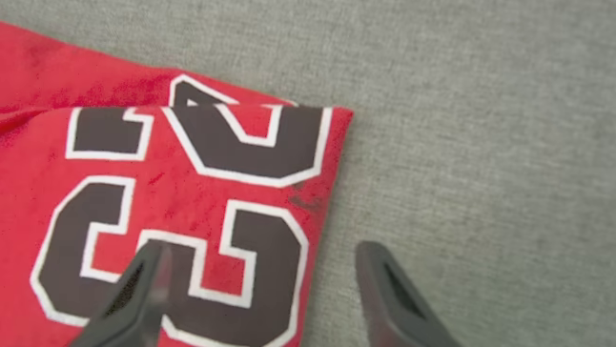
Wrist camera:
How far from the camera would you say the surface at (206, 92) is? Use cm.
16 centimeters.

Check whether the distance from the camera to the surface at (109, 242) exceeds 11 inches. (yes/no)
No.

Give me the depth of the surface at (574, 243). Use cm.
14 centimeters.

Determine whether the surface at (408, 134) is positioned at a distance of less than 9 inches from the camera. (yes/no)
Yes.

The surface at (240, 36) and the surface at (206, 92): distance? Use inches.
1 inch.

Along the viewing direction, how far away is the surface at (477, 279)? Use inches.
6 inches.

